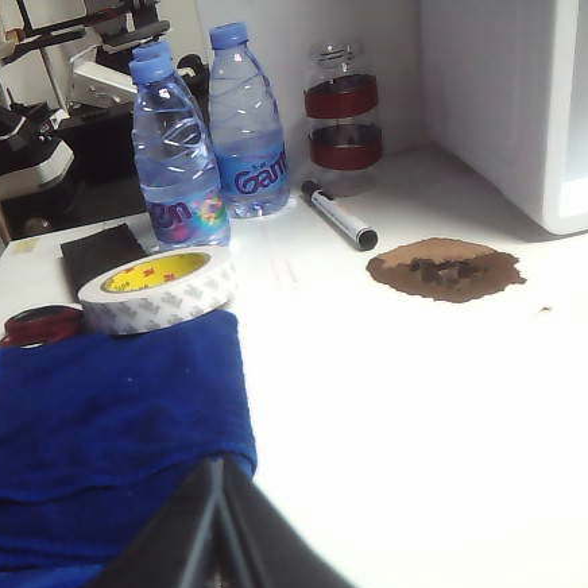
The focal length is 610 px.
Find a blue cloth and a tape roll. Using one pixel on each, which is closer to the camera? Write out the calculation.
Blue cloth: pixel (69, 459), depth ≈ 32.9 cm
Tape roll: pixel (157, 289), depth ≈ 41.6 cm
Compare the depths: 32.9 < 41.6
Closer to the camera: blue cloth
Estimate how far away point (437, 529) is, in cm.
26.2
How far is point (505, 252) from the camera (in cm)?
43.1
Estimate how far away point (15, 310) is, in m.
0.529
